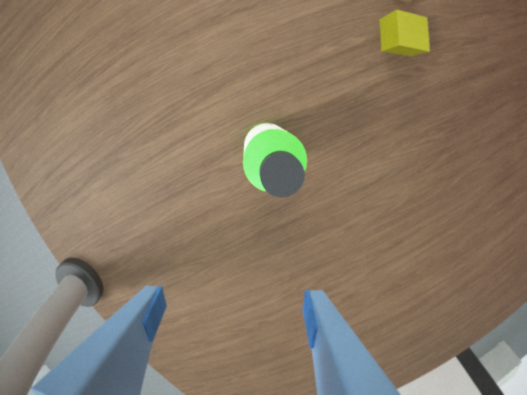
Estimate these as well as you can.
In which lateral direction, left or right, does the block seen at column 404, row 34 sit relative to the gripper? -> right
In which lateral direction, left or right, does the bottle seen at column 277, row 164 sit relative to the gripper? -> right
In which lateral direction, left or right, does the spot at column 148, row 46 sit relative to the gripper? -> left
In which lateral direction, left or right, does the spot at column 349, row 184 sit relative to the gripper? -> right
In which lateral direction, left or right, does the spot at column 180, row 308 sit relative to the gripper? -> left
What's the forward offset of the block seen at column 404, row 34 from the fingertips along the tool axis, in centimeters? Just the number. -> 20.9
